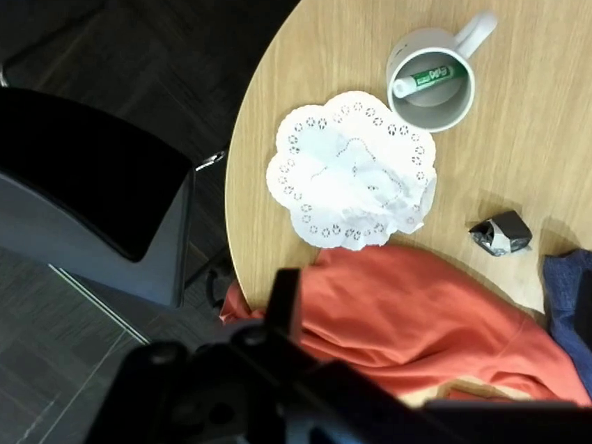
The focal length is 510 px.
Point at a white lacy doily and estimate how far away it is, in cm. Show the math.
Pixel: (351, 174)
Endpoints: (267, 170), (434, 170)
Size in the image = 434 − 267 = 167 px
True size ≈ 22.2 cm
Distance = focal length × true size ÷ size in the image = 510 × 22.2 ÷ 167 = 67.8 cm
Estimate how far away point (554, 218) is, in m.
0.675
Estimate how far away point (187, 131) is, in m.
1.523
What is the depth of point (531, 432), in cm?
8.9
